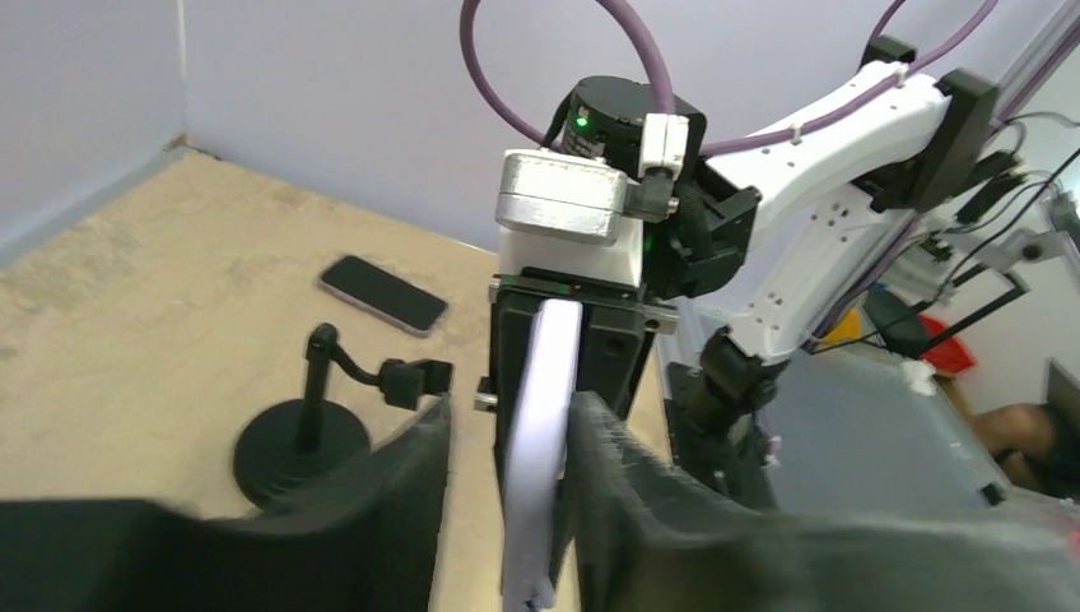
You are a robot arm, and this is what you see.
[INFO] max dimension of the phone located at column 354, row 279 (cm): 14.8
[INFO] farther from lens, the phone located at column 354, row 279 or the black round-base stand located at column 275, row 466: phone
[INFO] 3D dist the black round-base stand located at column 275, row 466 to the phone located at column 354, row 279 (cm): 27.2
